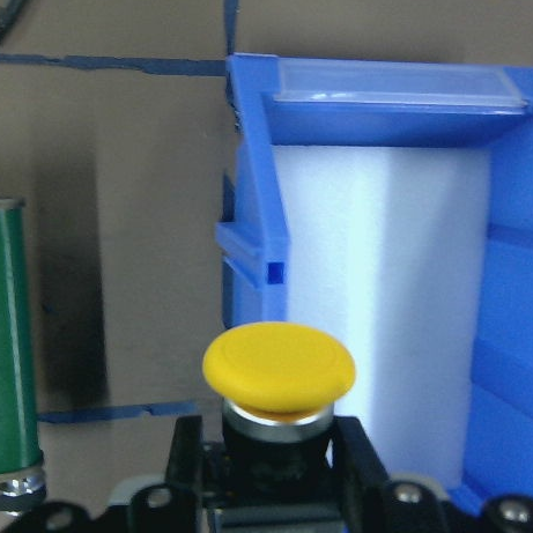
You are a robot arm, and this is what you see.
From where this photo was taken, how far away is the blue bin? [inches] Roughly 13.4in from the viewpoint.
Does the yellow button measure wider than 0.9in across? yes
Let me know the depth of the yellow button. [inches] Somewhere near 5.8in.
